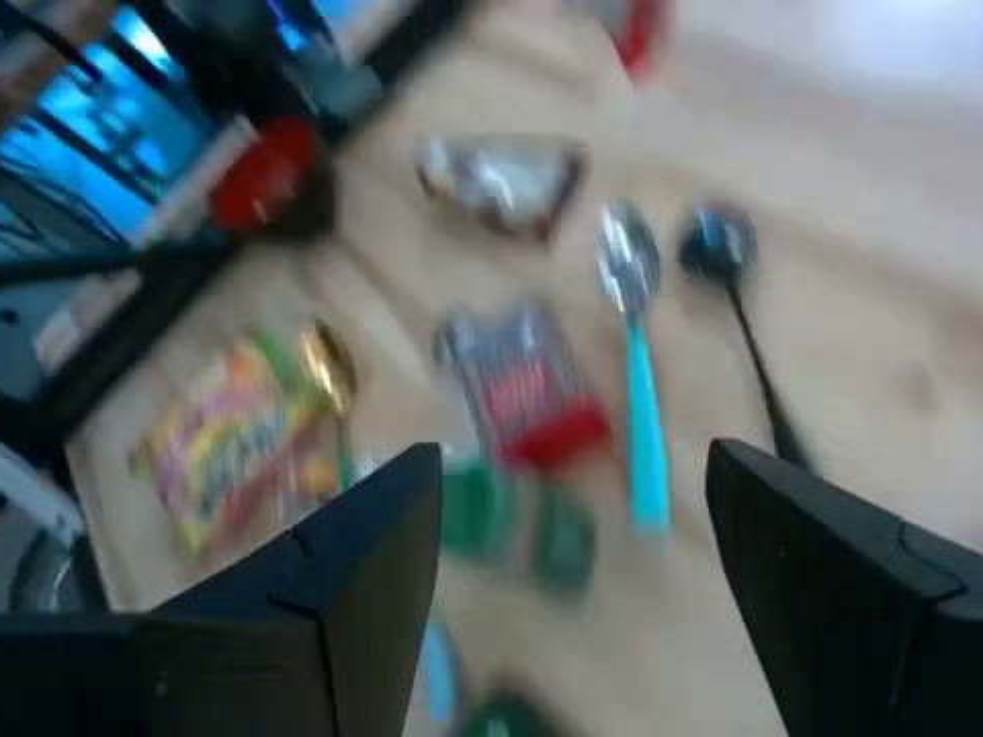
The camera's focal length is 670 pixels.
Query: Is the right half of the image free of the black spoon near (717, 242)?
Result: no
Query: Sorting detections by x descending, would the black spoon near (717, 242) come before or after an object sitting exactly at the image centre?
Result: before
